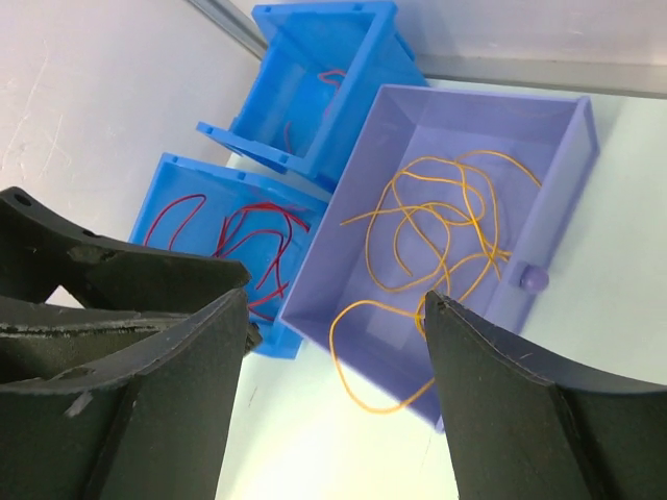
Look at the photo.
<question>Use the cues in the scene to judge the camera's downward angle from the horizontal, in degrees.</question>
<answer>About 47°</answer>
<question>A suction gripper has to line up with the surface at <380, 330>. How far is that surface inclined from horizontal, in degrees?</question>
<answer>About 4°</answer>
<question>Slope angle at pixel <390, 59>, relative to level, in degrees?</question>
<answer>About 81°</answer>
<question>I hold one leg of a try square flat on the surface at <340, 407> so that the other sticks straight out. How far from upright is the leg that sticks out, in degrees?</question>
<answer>About 0°</answer>
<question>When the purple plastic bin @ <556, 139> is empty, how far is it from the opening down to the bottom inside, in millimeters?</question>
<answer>About 70 millimeters</answer>
